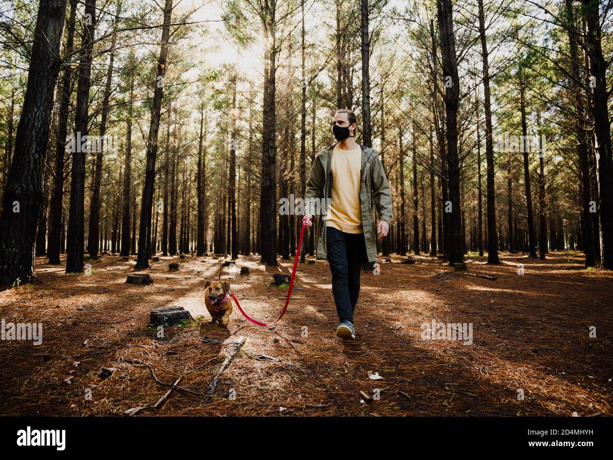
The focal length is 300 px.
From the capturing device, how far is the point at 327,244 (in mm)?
3380

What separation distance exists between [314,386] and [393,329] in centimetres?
204

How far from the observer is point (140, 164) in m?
19.2

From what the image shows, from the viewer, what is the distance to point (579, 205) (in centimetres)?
1821

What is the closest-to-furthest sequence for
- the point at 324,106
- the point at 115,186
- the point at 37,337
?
the point at 37,337, the point at 324,106, the point at 115,186

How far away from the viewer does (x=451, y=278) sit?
850 cm

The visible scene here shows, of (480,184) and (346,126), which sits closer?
(346,126)

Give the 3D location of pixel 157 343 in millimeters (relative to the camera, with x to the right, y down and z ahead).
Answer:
(-1574, 1201, 3153)

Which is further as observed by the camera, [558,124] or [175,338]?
[558,124]

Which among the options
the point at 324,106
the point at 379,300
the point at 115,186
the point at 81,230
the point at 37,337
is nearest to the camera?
the point at 37,337

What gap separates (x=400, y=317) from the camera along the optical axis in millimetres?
4651

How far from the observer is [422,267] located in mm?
13054

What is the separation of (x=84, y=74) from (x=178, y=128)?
1052 cm

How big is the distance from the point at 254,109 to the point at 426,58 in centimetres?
763

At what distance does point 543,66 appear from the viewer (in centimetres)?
1020

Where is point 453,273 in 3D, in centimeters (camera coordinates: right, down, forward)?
(444, 130, 900)

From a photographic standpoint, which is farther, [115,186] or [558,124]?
[115,186]

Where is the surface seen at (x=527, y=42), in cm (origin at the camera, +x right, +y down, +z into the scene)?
(750, -637, 1014)

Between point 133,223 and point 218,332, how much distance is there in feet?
92.5

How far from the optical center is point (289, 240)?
1992 centimetres

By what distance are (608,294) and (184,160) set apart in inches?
1049

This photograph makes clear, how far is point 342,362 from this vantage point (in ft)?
9.03

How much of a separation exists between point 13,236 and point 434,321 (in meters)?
7.63
